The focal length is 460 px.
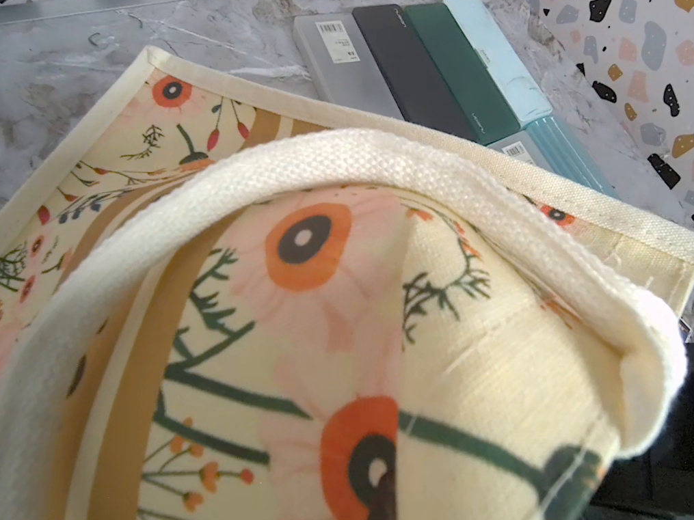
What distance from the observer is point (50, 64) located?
1.464ft

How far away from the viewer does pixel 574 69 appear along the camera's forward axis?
642 millimetres

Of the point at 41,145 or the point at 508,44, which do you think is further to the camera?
the point at 508,44

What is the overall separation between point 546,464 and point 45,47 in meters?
0.522

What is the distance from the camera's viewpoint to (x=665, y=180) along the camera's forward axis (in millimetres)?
656

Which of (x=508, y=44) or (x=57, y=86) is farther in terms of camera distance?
(x=508, y=44)

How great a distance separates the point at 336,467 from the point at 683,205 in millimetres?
772

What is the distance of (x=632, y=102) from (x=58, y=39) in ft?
2.402

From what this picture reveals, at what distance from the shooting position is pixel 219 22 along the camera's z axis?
0.508m

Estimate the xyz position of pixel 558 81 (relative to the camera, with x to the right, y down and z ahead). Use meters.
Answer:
(0.310, -0.244, 0.621)

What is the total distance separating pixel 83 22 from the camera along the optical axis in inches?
18.51

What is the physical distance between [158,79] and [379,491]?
1.191 feet

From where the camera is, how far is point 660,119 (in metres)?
0.626

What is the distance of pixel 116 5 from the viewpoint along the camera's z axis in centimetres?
49.1

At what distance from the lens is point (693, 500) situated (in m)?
0.160

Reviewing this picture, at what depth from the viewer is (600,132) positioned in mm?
604

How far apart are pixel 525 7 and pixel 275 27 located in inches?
15.89

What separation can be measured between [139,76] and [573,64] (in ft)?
1.926

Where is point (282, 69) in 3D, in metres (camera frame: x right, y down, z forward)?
(-0.066, -0.193, 0.505)

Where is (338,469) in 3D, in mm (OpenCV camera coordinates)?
(-1, 42, 103)
